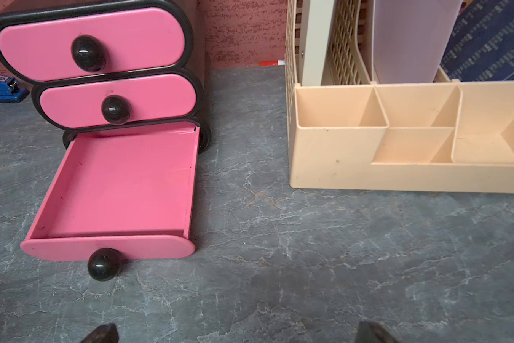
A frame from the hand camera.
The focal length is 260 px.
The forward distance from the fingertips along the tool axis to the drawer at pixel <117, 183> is 0.244 meters.
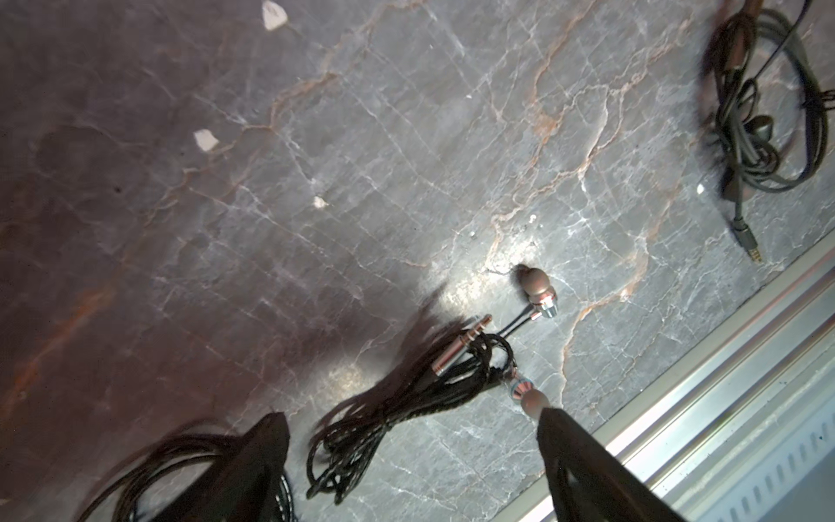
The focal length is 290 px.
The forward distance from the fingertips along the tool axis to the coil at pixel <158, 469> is 0.006 meters.
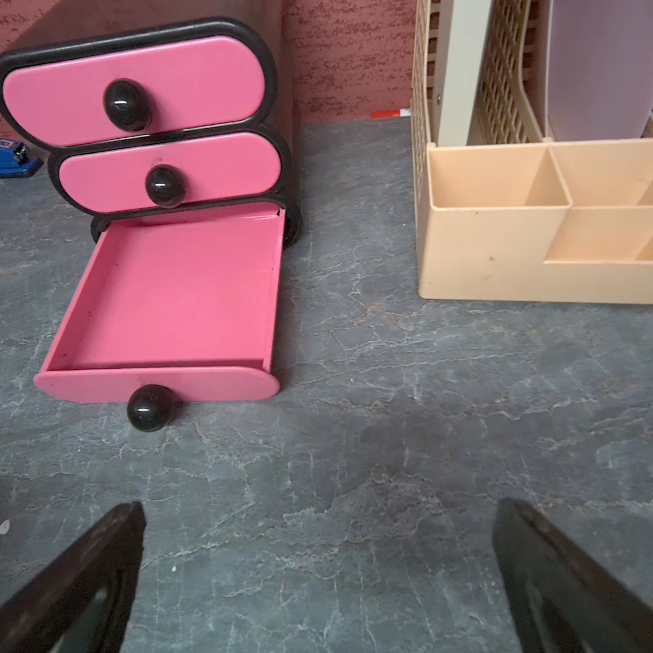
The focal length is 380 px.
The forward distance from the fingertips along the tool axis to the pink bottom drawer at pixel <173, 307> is 0.237 meters.
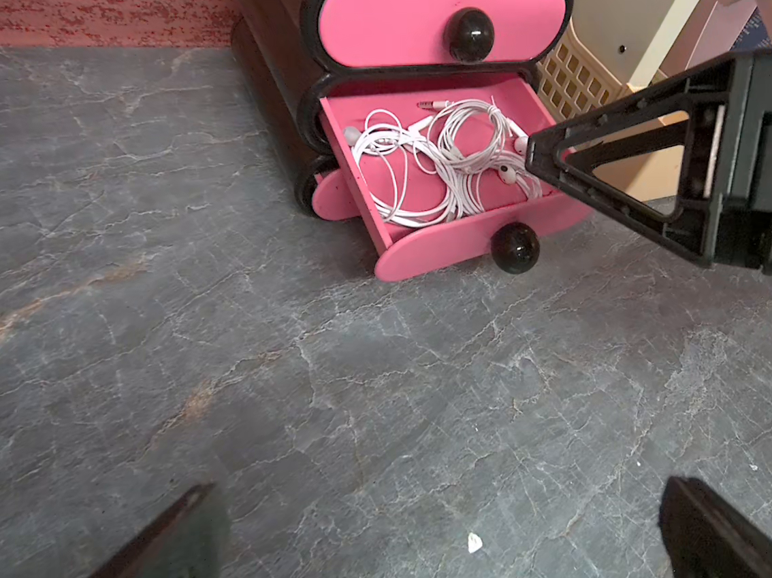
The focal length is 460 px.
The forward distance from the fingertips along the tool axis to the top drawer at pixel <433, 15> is 0.232 meters.
